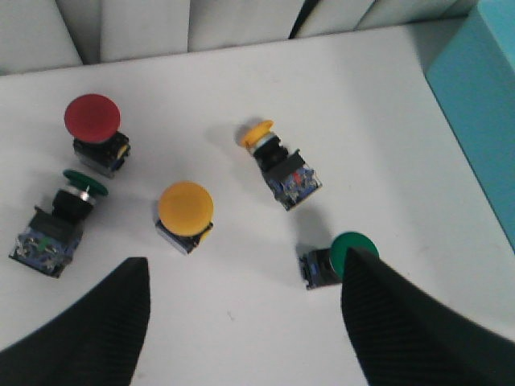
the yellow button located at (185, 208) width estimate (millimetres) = 38
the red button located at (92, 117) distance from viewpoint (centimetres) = 29
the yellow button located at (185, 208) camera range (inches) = 11
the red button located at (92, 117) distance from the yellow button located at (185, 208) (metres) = 0.10
